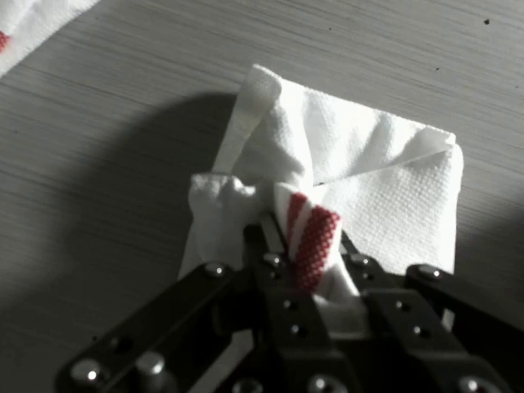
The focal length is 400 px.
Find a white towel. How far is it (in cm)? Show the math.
Location: (328, 162)
Edge pixels: (212, 171), (453, 255)
Size in pixels = √((453 - 212)² + (255 - 171)²) = 255 px
Real size ≈ 11.3 cm
Distance from the camera = focal length × real size / size in pixels = 400 × 11.3 / 255 = 17.7 cm
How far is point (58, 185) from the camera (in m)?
0.200
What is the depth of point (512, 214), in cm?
19.2
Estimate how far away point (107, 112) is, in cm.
19.5
